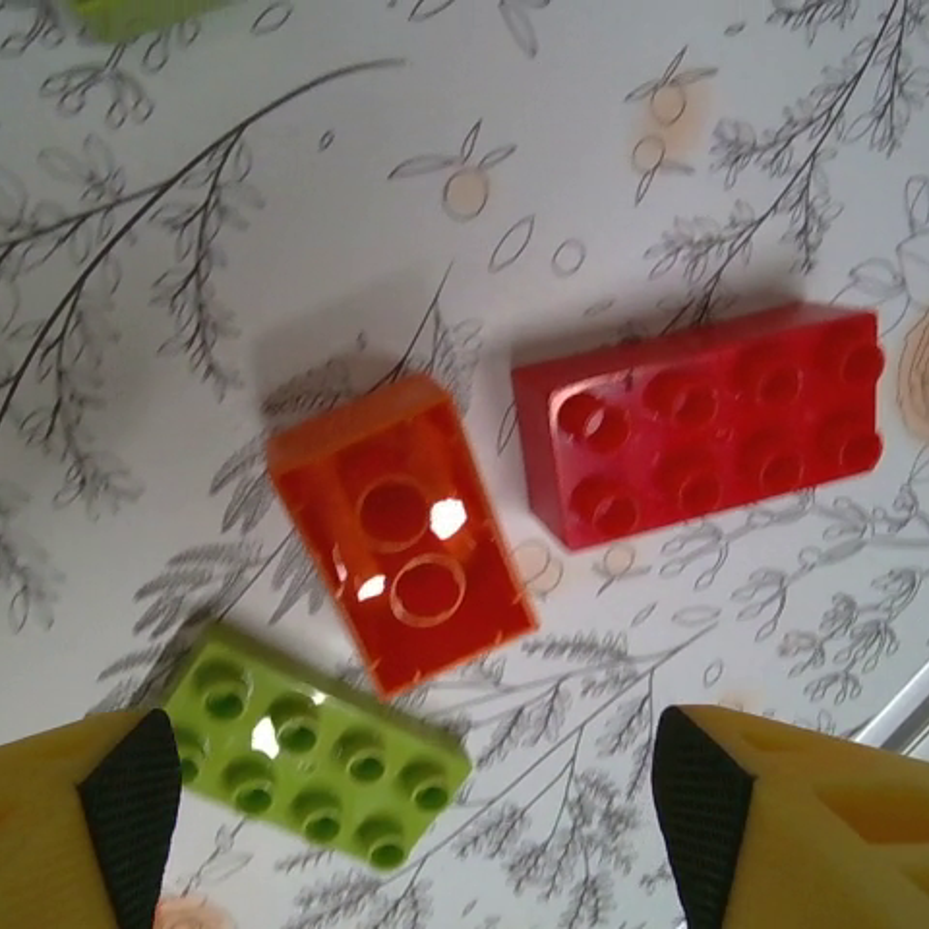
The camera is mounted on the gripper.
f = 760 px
If you spun the picture half a turn, which of the red lego seen at column 703, row 419 or the orange lego seen at column 399, row 560 would sit higher in the frame? Answer: The orange lego.
Placing cropped thumbnails of the orange lego seen at column 399, row 560 and the red lego seen at column 703, row 419 side by side in their original left-to-right order, which would be at the right end, the red lego seen at column 703, row 419 or the orange lego seen at column 399, row 560? Answer: The red lego.
After a quarter turn to the right, which edge would the lime lego seen at column 306, row 746 be closer to, the top or bottom? Answer: Top.
If this image loads line by line from the bottom up, which of the orange lego seen at column 399, row 560 or the lime lego seen at column 306, row 746 appears on screen first? Answer: The lime lego.
If the red lego seen at column 703, row 419 were moved across to the opposite side of the gripper, which way would it go in the image, left or right? Answer: Left.
